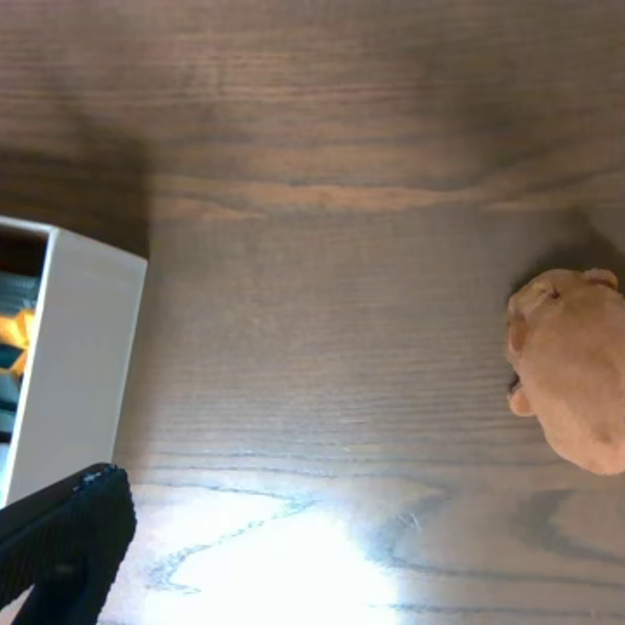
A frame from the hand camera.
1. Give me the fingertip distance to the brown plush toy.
About 214 mm
